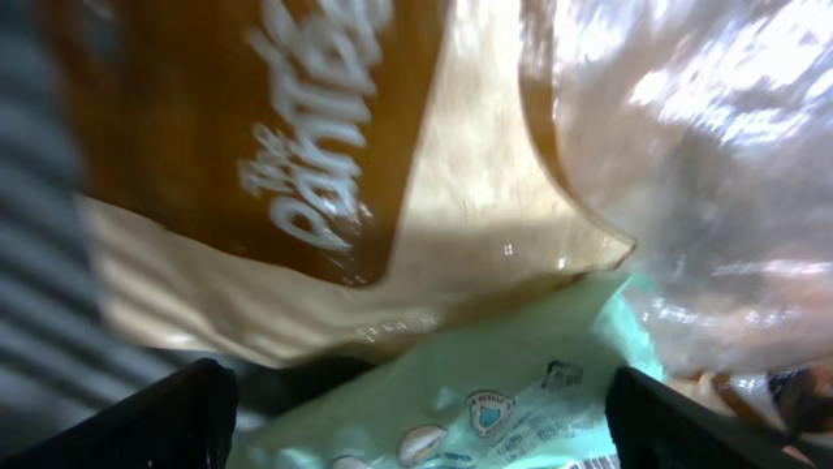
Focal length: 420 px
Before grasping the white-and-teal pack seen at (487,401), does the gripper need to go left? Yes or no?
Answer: No.
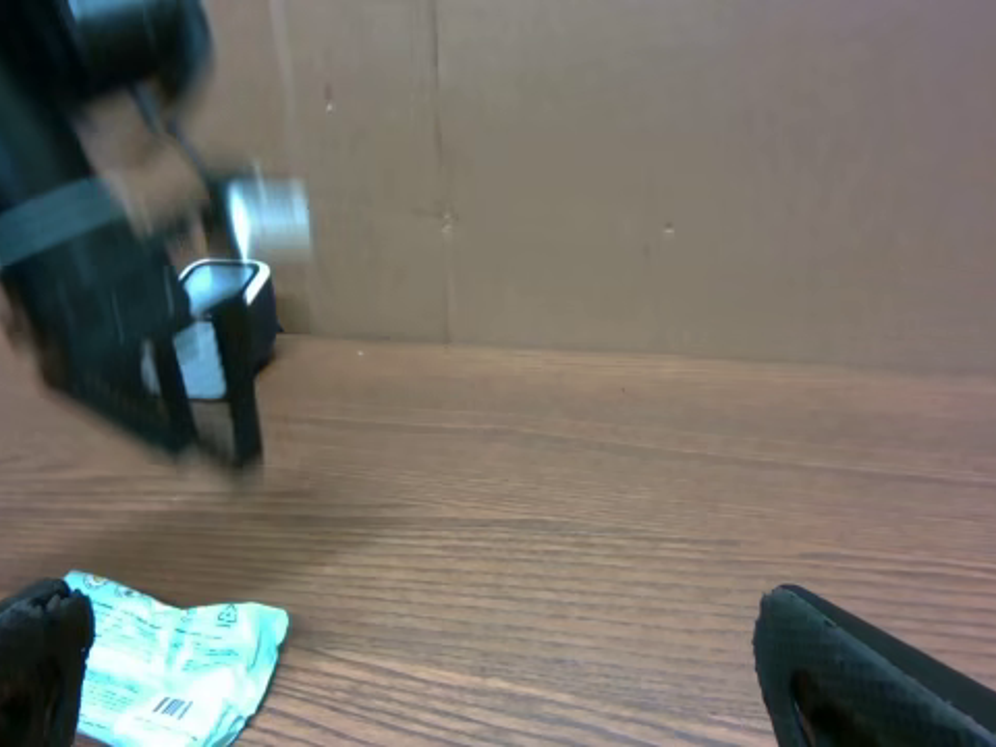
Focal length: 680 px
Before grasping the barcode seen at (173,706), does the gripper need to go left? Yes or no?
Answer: Yes.
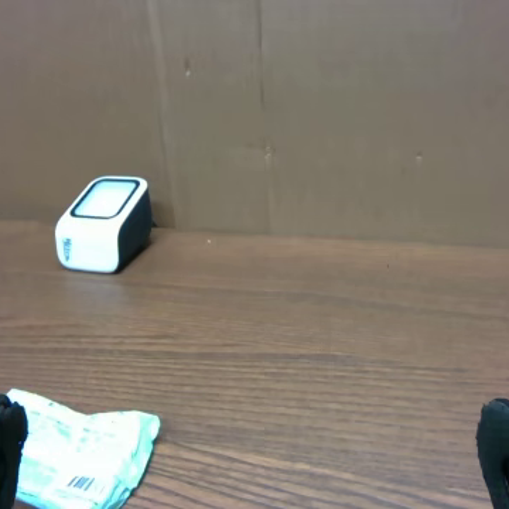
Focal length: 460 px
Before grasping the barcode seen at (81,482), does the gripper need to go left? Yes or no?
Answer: Yes.
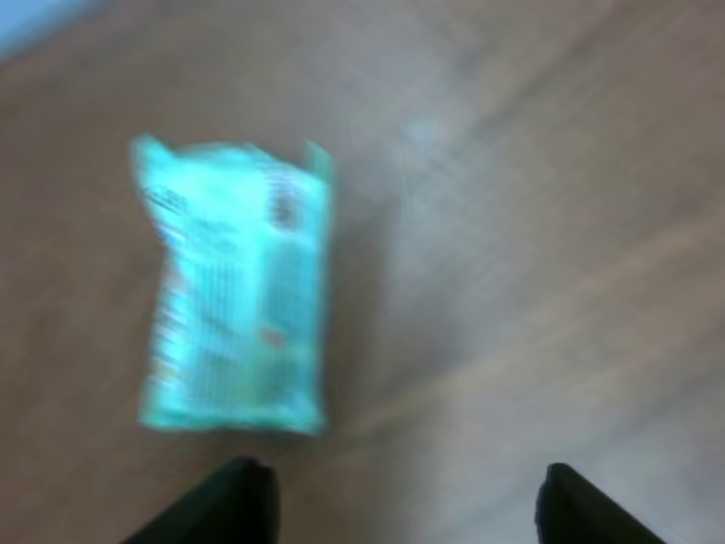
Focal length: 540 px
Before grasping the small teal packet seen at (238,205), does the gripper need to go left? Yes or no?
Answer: Yes.
